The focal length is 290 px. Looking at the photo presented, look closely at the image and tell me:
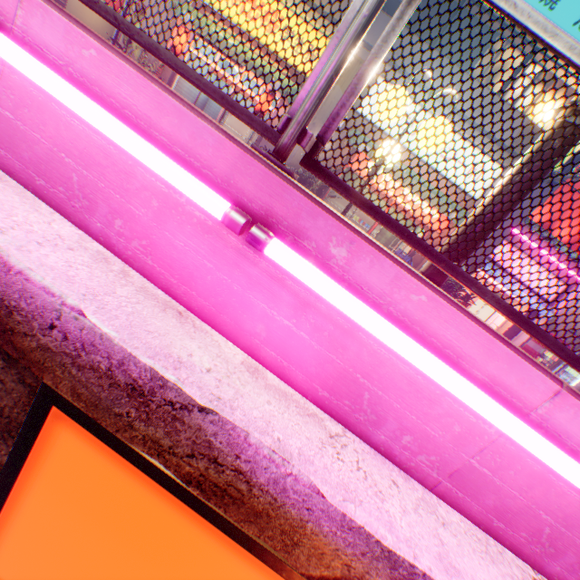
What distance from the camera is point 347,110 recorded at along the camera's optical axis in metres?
1.62

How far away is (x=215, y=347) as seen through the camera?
4.31ft

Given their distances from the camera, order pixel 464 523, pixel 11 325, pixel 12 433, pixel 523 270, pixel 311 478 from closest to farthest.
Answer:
pixel 311 478
pixel 11 325
pixel 464 523
pixel 12 433
pixel 523 270

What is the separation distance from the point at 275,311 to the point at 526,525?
170 cm

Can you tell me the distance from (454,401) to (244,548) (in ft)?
3.81

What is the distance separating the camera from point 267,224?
136 centimetres

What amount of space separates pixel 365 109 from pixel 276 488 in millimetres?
12140

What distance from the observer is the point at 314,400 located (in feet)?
5.08

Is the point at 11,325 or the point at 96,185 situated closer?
the point at 11,325

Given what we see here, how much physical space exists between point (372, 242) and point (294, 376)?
793mm

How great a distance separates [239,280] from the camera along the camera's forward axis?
4.78 feet

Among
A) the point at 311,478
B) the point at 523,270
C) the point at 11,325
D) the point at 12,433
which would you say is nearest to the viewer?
the point at 311,478

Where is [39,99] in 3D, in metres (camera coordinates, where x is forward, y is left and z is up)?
(1.42, 1.23, 0.94)

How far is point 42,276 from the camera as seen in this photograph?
1.05m

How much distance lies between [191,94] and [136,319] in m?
15.5

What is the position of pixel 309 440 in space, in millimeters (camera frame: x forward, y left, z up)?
(1193, -80, -621)

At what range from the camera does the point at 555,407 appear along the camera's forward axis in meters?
1.32

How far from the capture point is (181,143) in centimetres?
134

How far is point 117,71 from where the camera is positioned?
1317 mm

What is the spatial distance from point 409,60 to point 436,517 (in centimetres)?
1259

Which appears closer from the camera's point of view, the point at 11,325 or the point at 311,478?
the point at 311,478

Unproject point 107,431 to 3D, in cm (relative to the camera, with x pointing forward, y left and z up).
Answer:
(124, 78, -61)

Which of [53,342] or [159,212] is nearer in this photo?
[53,342]
